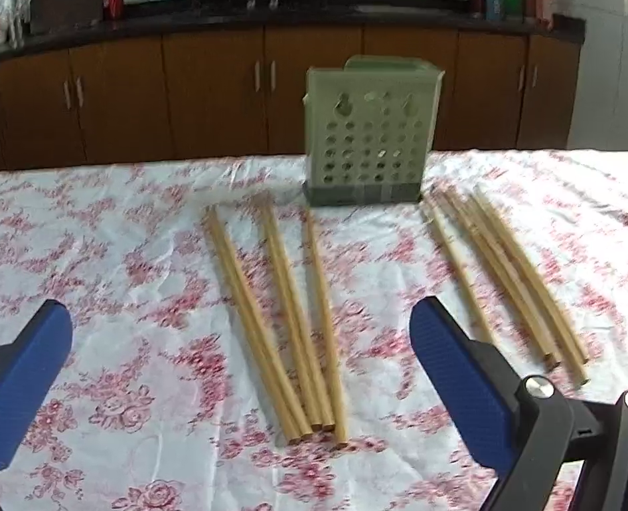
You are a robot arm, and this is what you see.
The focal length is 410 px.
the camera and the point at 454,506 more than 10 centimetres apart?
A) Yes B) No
A)

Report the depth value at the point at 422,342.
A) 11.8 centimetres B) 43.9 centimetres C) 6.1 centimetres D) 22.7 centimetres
A)

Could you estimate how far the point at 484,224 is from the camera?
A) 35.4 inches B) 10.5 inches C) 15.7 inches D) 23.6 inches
C)

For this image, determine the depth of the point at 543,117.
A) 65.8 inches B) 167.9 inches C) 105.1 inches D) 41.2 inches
A)

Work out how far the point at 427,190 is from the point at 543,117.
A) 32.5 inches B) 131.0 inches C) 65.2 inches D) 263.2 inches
C)

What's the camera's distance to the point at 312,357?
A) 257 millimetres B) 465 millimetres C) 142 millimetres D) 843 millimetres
A)

